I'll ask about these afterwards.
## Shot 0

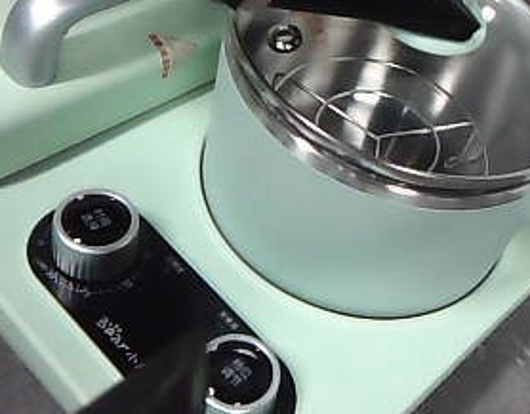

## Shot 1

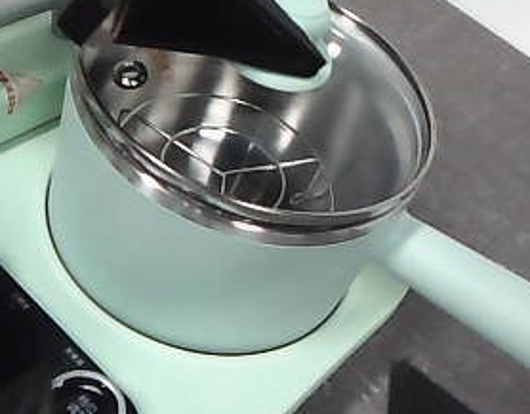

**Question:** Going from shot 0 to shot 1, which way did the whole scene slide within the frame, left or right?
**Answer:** left

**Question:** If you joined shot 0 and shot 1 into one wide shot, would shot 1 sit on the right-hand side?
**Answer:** yes

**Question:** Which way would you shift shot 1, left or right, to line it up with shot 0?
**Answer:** right

